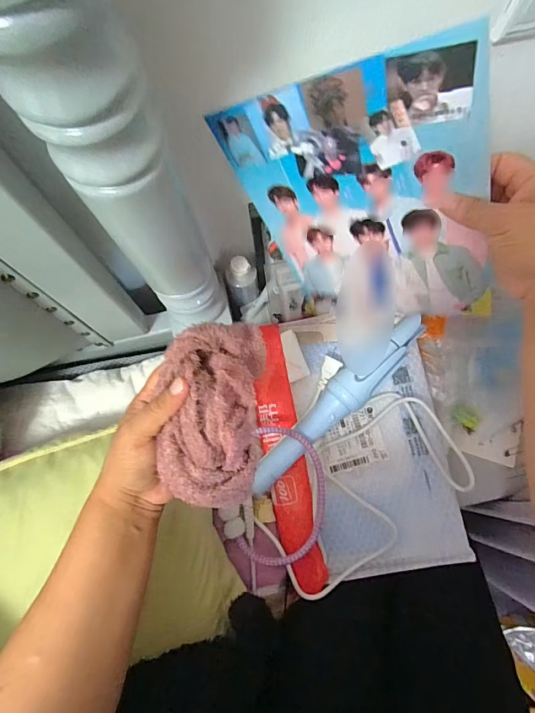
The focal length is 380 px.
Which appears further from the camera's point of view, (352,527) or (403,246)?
(352,527)

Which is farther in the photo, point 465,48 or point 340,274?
point 340,274

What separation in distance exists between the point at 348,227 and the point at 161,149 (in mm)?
190

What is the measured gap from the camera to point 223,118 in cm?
31.4

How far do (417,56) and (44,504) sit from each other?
0.498 meters

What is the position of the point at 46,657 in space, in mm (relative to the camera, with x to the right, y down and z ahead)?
(-150, 204, 259)

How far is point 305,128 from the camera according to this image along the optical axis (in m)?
0.297

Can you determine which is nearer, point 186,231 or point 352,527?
point 186,231

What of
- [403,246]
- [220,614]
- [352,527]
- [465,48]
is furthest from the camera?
[352,527]

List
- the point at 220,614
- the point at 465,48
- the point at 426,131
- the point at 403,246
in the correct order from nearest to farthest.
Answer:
1. the point at 465,48
2. the point at 426,131
3. the point at 403,246
4. the point at 220,614

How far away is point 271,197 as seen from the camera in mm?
370

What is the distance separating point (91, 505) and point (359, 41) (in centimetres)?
45.0

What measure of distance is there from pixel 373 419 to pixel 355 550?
0.550 feet

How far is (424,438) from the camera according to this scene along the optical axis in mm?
497

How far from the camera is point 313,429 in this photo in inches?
19.10

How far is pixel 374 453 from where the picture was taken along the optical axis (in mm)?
503

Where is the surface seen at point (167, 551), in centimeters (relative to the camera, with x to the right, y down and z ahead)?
(-10.5, 20.4, 40.0)

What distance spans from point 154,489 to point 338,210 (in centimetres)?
29.5

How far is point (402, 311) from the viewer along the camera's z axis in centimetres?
46.4

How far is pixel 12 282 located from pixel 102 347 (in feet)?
0.582

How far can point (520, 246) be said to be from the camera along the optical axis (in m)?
0.282

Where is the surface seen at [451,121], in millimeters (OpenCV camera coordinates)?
(126, -161, 261)

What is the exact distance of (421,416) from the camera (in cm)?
50.2
